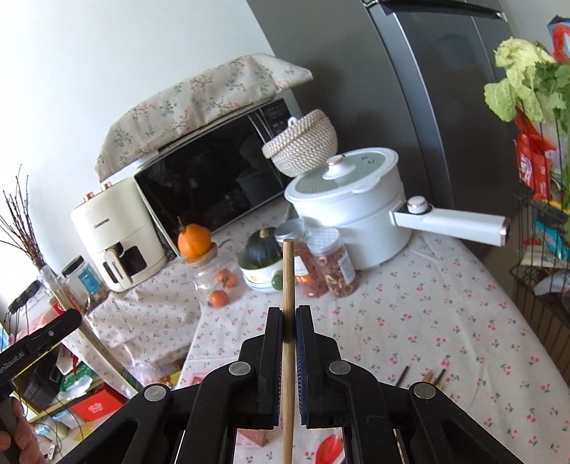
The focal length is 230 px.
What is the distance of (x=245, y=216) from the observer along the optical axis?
79.3cm

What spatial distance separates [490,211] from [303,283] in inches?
27.29

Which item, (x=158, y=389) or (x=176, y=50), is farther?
(x=176, y=50)

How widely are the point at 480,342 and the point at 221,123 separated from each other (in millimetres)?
716

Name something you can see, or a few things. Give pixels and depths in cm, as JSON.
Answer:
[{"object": "red spoon", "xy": [324, 447], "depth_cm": 25.0}, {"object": "plain wooden stick", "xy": [288, 272], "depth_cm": 13.6}]

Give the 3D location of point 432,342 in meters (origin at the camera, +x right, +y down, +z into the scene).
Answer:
(0.210, 0.155, 0.321)

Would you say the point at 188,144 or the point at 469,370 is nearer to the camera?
the point at 469,370

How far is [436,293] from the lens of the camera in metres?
0.39

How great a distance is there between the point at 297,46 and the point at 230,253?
2.355 feet

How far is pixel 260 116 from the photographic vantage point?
679 mm

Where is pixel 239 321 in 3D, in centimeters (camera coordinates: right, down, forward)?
(-9.8, 18.9, 55.0)

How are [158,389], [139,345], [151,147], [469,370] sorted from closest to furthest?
[158,389], [469,370], [151,147], [139,345]

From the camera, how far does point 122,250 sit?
67.4 centimetres

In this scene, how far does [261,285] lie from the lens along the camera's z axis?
1.862 feet

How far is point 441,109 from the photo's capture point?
51.3cm

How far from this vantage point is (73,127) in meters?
0.72

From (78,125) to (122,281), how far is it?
627 millimetres

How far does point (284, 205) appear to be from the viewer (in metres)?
0.82
